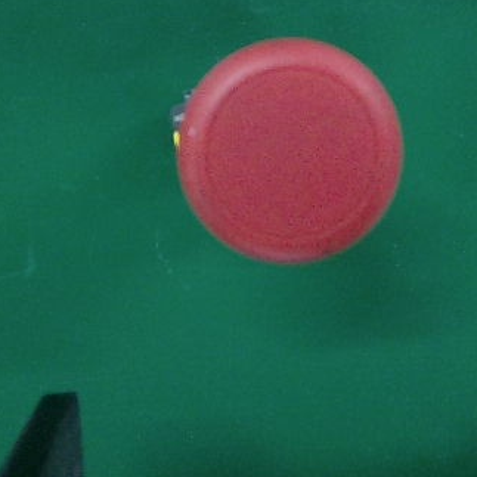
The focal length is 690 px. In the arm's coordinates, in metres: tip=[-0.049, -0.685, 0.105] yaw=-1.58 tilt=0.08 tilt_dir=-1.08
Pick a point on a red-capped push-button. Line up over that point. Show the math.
Red-capped push-button: at (288, 149)
Going straight down, the gripper lands at: (265, 353)
Offset right in the image ≈ 0.000 m
Offset up in the image ≈ 0.061 m
Image right, in the arm's axes = (cos(yaw), sin(yaw)) = (cos(-1.58), sin(-1.58)) = (-0.009, -1.000)
Image up, in the arm's axes = (-sin(yaw), cos(yaw)) = (1.000, -0.009)
Move = offset right × image right + offset up × image up = 0.000 × (-0.009, -1.000) + 0.061 × (1.000, -0.009) = (0.061, -0.001) m
New position = tip + move = (-0.049, -0.685) + (0.061, -0.001) = (0.012, -0.686) m
Distance to move = √(0.061² + (-0.001)²) = 0.061 m
Lined up before moving (within 0.02 m)? 0.061 ≥ 0.02, so no
